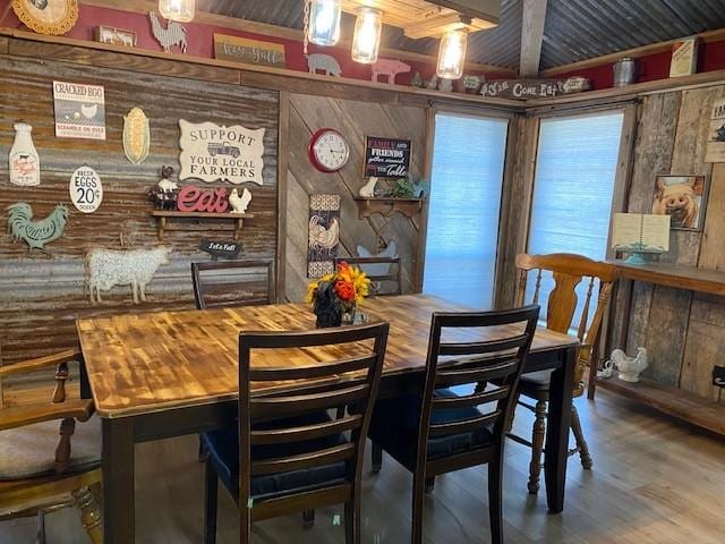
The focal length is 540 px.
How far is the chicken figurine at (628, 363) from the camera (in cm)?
350.8
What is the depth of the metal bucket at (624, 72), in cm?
373.2
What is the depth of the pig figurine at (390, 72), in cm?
404.7
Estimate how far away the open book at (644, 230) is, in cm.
355.1
